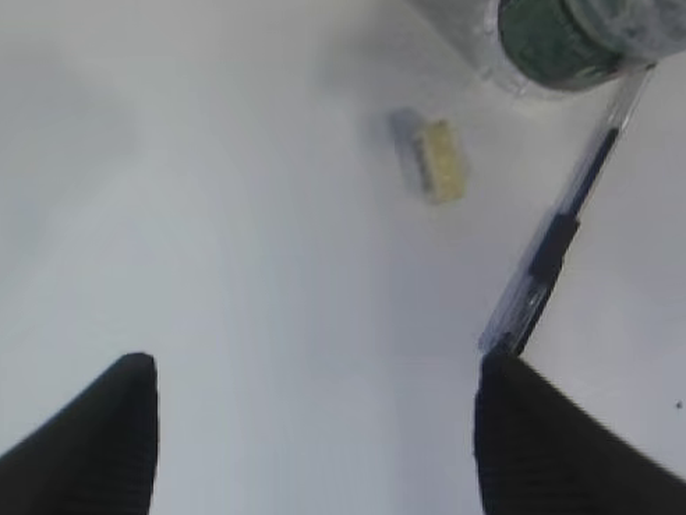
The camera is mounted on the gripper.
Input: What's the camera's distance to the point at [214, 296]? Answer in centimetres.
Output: Looks like 29.3 cm.
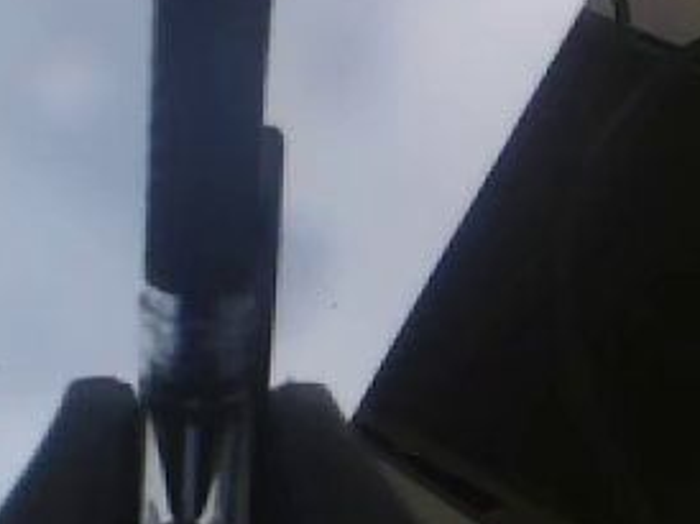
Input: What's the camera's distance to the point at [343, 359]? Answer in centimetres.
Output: Looks like 27.2 cm.
